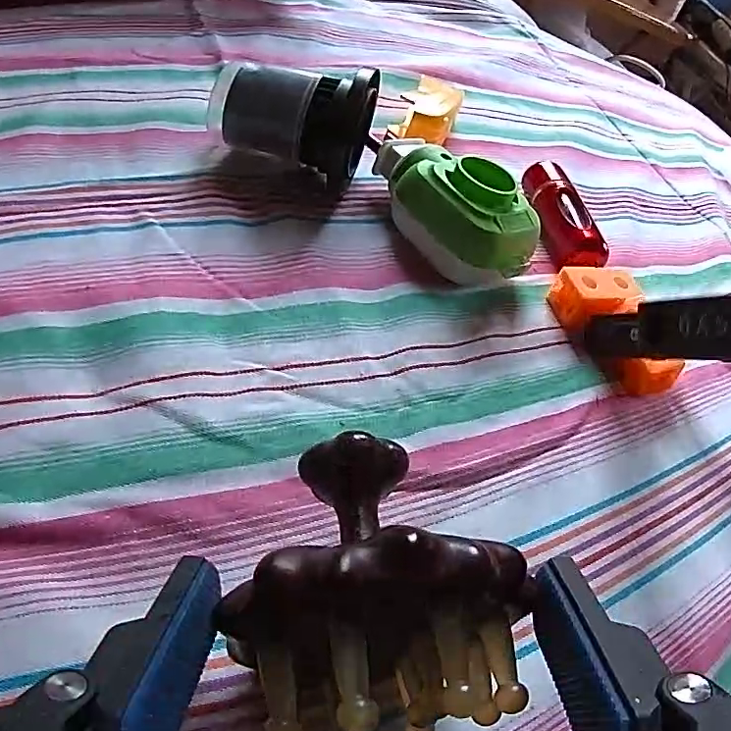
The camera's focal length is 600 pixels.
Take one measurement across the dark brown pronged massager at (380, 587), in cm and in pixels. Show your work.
Physical span ≈ 5.7 cm
Opposite edges: (223, 601), (528, 574)
Apparent span = √((528 − 223)² + (601 − 574)²) = 306 px
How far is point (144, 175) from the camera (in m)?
0.221
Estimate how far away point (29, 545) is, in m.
0.129
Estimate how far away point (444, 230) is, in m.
0.228
